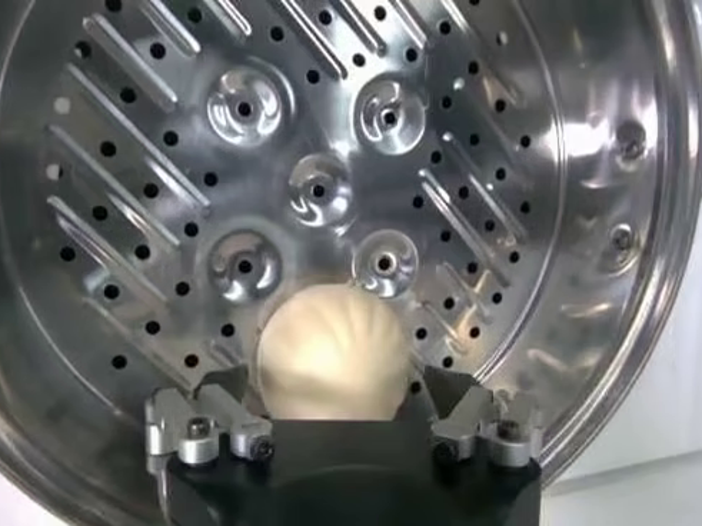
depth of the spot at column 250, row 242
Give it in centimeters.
Roughly 21.8 cm.
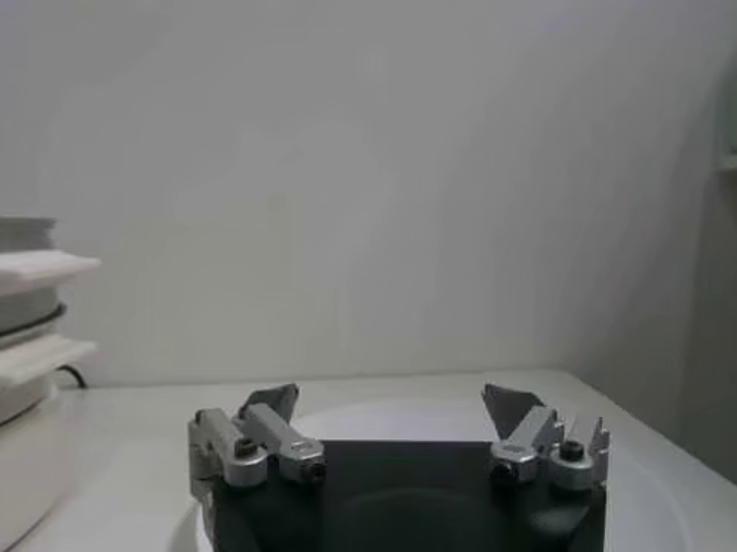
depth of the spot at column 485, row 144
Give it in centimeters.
Roughly 63.6 cm.
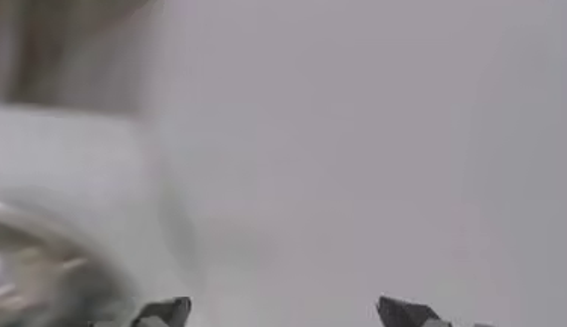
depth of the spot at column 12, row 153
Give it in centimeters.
Roughly 68.0 cm.
